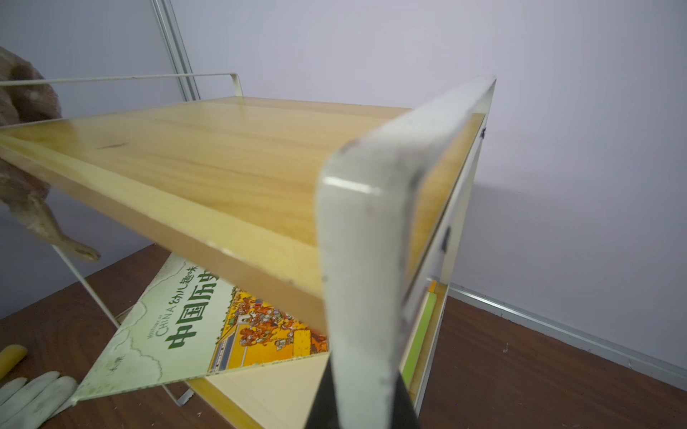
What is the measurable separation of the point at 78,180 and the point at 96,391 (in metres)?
0.188

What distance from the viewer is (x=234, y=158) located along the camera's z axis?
11.3cm

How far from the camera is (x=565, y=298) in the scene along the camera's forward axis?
1.282ft

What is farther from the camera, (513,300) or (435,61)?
(513,300)

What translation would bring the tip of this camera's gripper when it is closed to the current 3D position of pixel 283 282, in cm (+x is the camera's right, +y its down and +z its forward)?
(-1.5, -3.6, -4.1)

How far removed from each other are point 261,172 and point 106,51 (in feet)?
2.339

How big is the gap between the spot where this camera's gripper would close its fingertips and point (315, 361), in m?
0.148

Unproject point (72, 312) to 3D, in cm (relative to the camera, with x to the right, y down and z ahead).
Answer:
(-54.5, 18.2, 47.6)

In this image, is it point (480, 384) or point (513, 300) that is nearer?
point (480, 384)

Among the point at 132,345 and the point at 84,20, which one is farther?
the point at 84,20

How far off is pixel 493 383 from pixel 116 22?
95.9 cm

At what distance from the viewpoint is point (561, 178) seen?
12.85 inches

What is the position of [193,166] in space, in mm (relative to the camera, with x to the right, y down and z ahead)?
(-67, -19, 105)

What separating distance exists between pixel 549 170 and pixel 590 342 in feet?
0.943

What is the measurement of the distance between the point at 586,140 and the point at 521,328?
30.8 centimetres

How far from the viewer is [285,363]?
21.6 centimetres

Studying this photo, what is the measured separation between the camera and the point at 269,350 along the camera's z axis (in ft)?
0.731

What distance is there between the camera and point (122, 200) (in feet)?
0.274

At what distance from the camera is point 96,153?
0.122m

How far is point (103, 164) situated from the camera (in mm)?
109

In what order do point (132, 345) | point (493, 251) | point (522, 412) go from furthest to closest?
point (493, 251), point (522, 412), point (132, 345)

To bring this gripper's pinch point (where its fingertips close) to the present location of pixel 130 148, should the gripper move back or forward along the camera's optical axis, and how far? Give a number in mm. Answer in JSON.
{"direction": "forward", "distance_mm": 33}

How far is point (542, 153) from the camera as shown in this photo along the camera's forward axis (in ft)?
1.067

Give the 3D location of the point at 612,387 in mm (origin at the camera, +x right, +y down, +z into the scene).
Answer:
(387, 238, 351)

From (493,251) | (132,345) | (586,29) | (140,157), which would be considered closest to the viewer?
(140,157)

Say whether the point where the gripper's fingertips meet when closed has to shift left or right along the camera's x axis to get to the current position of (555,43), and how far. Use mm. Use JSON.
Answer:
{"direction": "right", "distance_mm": 241}

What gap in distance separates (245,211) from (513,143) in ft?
1.251
